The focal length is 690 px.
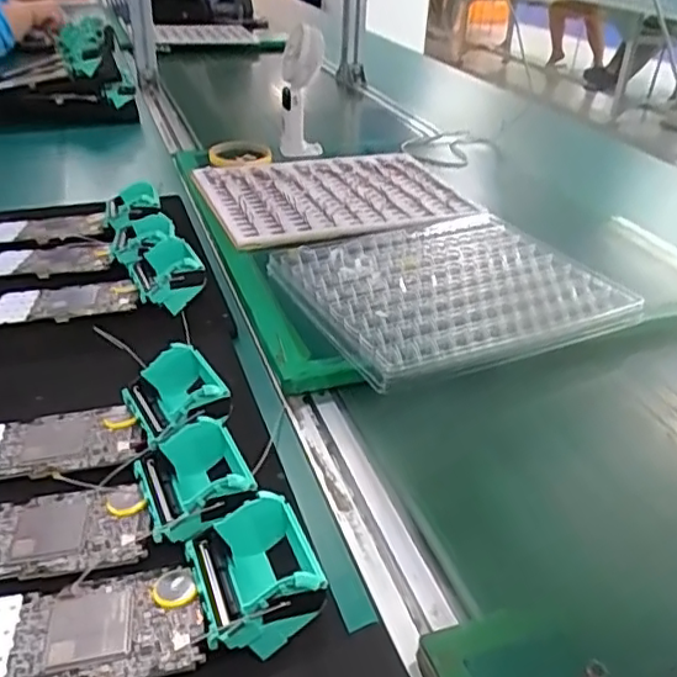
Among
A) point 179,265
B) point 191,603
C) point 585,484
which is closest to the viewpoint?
point 191,603

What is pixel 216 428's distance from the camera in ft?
1.47

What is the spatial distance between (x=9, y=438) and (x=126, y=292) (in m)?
0.22

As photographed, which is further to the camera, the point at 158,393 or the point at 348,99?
the point at 348,99

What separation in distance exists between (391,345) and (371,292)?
0.10 meters

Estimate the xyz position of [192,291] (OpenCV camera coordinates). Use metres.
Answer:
(-0.140, -0.045, 0.659)

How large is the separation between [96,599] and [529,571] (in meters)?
0.34

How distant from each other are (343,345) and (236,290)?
16.2 cm

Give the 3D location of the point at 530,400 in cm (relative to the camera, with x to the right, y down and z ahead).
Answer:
(16.1, 5.2, 57.5)

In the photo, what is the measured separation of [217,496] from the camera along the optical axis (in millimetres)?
390

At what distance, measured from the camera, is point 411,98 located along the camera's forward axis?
81.46 inches

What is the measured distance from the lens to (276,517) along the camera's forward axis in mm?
392

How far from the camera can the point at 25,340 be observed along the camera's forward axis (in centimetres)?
62.7

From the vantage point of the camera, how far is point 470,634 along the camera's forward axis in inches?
13.93

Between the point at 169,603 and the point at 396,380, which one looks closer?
the point at 169,603

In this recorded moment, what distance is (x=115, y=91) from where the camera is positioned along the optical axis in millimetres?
1580

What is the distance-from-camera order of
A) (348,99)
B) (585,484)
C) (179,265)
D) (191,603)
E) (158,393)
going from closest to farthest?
(191,603)
(158,393)
(585,484)
(179,265)
(348,99)

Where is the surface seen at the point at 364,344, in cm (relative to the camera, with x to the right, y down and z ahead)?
(2.2, 0.5, 57.5)

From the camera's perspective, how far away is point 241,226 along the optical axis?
2.635 ft

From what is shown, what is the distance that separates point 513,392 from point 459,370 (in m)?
0.05

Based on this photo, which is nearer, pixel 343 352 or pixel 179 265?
pixel 343 352

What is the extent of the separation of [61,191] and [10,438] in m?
1.12

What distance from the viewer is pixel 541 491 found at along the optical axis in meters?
0.56
